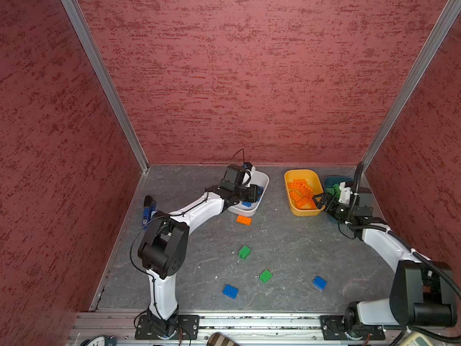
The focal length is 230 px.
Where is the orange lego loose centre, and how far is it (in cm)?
(302, 187), 112.0 cm
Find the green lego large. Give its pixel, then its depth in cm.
(244, 251), 90.4 cm
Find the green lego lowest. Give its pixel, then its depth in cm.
(266, 275), 85.9 cm
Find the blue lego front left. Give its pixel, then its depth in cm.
(230, 291), 81.3 cm
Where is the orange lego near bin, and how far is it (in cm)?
(303, 182), 115.2 cm
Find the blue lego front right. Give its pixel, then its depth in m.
(319, 282), 0.856 m
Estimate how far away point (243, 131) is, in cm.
109.8
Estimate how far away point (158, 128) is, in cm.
109.5
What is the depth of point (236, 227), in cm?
100.6
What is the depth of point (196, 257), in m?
0.915
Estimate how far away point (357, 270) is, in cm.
88.4
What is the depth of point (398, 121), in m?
1.013
